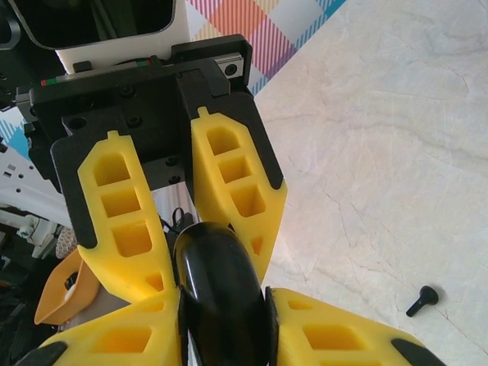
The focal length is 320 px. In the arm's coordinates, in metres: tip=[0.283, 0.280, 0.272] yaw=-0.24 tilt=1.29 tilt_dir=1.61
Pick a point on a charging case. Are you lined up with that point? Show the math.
Charging case: at (217, 274)
Spot straight below the gripper: (226, 306)
Gap right in the picture ≈ 0.010 m (measured in the arm's xy plane; from this camera angle, the point appears left of the landing spot)
Gap up in the picture ≈ 0.002 m
Picture right, in the arm's axes = (cos(yaw), sin(yaw)) = (cos(-0.24), sin(-0.24)) = (0.971, -0.238)
Picture up, in the arm's axes = (-sin(yaw), cos(yaw)) = (0.238, 0.971)
Move = gap right × picture right + gap up × picture up = 0.010 × (0.971, -0.238) + 0.002 × (0.238, 0.971) = (0.010, 0.000) m
Goal = tip + move = (0.283, 0.280) + (0.010, 0.000) = (0.293, 0.280) m
Length of the move = √(0.010² + 0.000²) = 0.010 m
Lined up (within 0.02 m)? 0.010 < 0.02, so yes
